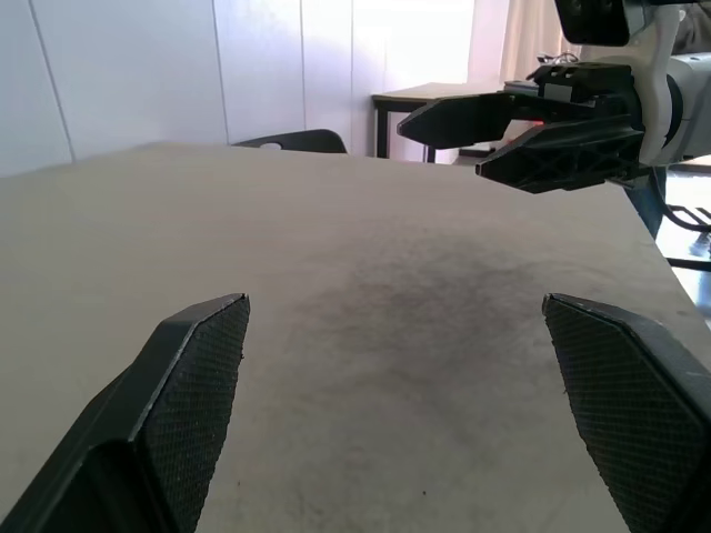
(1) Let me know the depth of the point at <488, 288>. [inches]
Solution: The depth is 11.8 inches.
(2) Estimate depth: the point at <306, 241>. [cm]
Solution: About 37.5 centimeters from the camera.
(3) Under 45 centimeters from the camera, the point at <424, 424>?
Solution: Yes.
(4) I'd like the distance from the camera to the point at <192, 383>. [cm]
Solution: Depth: 7.3 centimeters.
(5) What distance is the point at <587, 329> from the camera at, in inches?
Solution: Its depth is about 3.4 inches.
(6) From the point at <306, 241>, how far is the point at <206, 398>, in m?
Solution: Around 0.300 meters.
